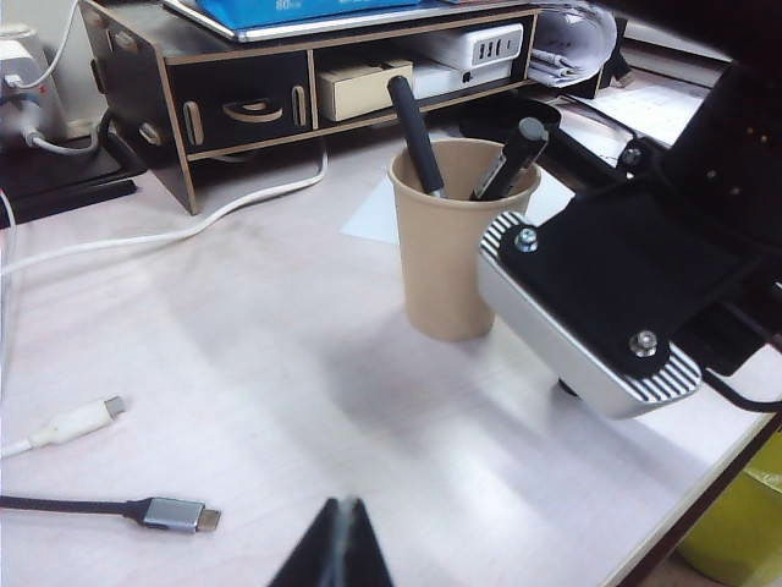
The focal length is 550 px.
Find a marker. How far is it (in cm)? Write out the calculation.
Location: (528, 141)
Edges: (488, 199), (540, 122)
Span in pixels = √((540 − 488)² + (199 − 122)²) = 93 px
Physical span ≈ 4.1 cm
Distance = focal length × physical span ÷ span in pixels = 550 × 4.1 ÷ 93 = 24.2 cm
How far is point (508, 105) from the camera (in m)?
0.572
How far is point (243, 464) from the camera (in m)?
0.243
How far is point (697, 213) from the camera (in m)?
0.172
